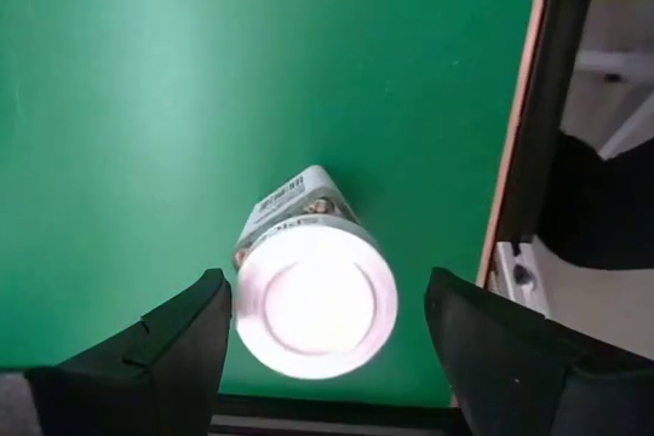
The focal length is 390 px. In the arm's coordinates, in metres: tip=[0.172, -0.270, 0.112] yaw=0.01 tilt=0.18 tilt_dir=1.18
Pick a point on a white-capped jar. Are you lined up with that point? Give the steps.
White-capped jar: pixel (317, 290)
Spot straight below the gripper: (327, 289)
Gap right in the picture: about -0.004 m
Gap up in the picture: about 0.003 m
Picture right, in the arm's axes = (cos(yaw), sin(yaw)) = (cos(0.01), sin(0.01)) = (1.000, 0.010)
Picture up, in the arm's axes = (-sin(yaw), cos(yaw)) = (-0.010, 1.000)
Move = gap right * picture right + gap up * picture up = -0.004 * (1.000, 0.010) + 0.003 * (-0.010, 1.000) = (-0.004, 0.003) m
Target = tip + move = (0.172, -0.270) + (-0.004, 0.003) = (0.168, -0.267) m
Length of the move = sqrt((-0.004)^2 + 0.003^2) = 0.005 m
Lined up (within 0.02 m)? 0.005 < 0.02, so yes
